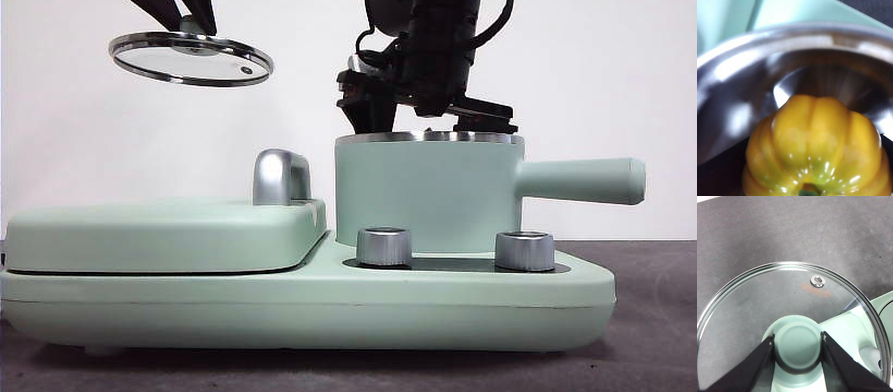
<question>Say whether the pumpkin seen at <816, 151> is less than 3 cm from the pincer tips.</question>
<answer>no</answer>
